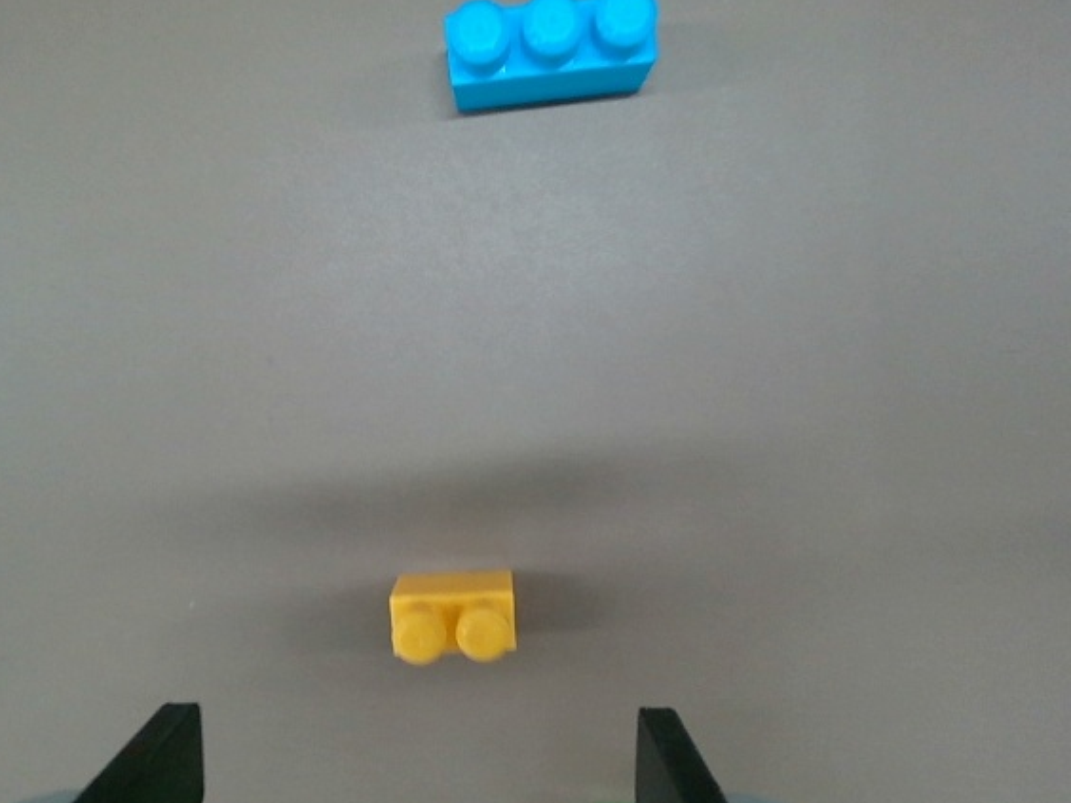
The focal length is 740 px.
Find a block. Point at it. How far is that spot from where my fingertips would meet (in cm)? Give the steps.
Where the fingertips would meet: pixel (423, 723), depth ~ 16.4 cm
Block: pixel (549, 48), depth ~ 31.9 cm
Forward = object depth - fingertip depth = 31.9 - 16.4 = 15.5 cm
Right of the fingertips ~ 4.5 cm
Down from the fingertips ~ -23.5 cm
Straight-line distance = sqrt(forward**2 + right**2 + down**2) = sqrt(15.5**2 + 4.5**2 + (-23.5)**2) = 28.5 cm
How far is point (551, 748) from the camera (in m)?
0.421
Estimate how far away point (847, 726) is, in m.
0.415
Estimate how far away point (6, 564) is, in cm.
41.3
